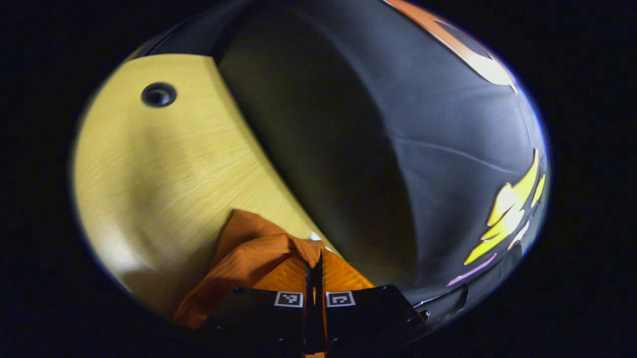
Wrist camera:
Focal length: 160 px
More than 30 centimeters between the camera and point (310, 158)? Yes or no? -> no
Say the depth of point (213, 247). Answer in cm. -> 12.3
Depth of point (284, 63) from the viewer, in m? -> 0.136
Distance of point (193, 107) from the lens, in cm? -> 13.6
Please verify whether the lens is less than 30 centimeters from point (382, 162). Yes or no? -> yes
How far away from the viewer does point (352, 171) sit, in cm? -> 20.1
